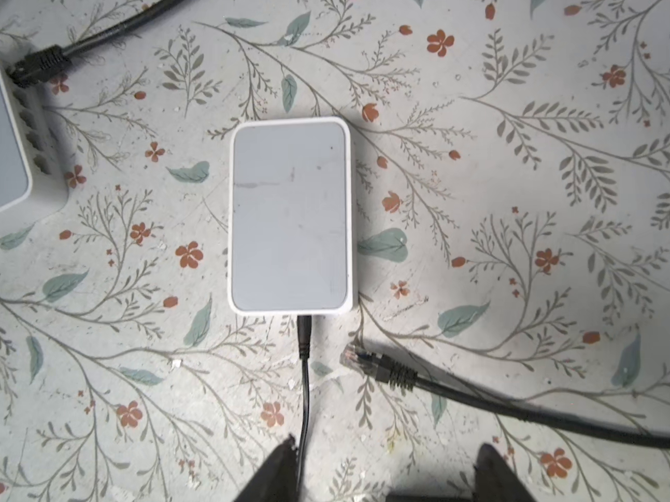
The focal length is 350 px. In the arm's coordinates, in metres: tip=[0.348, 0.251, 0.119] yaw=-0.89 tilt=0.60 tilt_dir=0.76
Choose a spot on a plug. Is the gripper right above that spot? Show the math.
Plug: pixel (365, 359)
Going straight down, the gripper lands at: (393, 385)
Gap right in the picture ≈ -0.015 m
Gap up in the picture ≈ 0.015 m
Picture right, in the arm's axes = (cos(yaw), sin(yaw)) = (cos(-0.89), sin(-0.89)) = (0.629, -0.777)
Picture up, in the arm's axes = (-sin(yaw), cos(yaw)) = (0.777, 0.629)
Move = gap right * picture right + gap up * picture up = -0.015 * (0.629, -0.777) + 0.015 * (0.777, 0.629) = (0.002, 0.021) m
Target = tip + move = (0.348, 0.251) + (0.002, 0.021) = (0.350, 0.272) m
Distance to move = sqrt(0.002^2 + 0.021^2) = 0.021 m
Lined up (within 0.02 m)? 0.021 >= 0.02, so no
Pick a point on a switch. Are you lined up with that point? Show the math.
Switch: pixel (289, 214)
Going straight down, the gripper lands at: (393, 385)
Gap right in the picture ≈ -0.055 m
Gap up in the picture ≈ 0.090 m
Picture right, in the arm's axes = (cos(yaw), sin(yaw)) = (cos(-0.89), sin(-0.89)) = (0.629, -0.777)
Picture up, in the arm's axes = (-sin(yaw), cos(yaw)) = (0.777, 0.629)
Move = gap right * picture right + gap up * picture up = -0.055 * (0.629, -0.777) + 0.090 * (0.777, 0.629) = (0.035, 0.099) m
Target = tip + move = (0.348, 0.251) + (0.035, 0.099) = (0.383, 0.350) m
Distance to move = sqrt(0.035^2 + 0.099^2) = 0.105 m
Lined up (within 0.02 m)? 0.105 >= 0.02, so no
